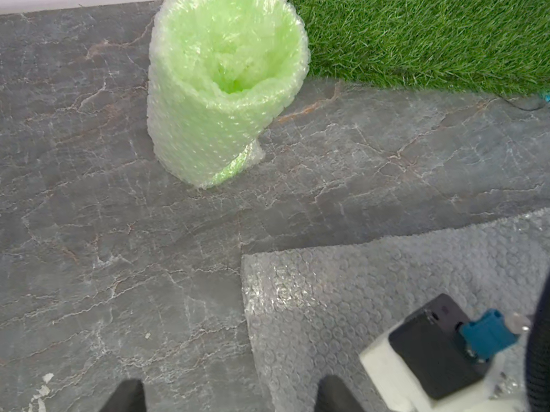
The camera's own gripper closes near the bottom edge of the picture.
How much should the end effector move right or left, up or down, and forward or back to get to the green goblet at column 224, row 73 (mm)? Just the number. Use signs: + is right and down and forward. (1, -50, 194)
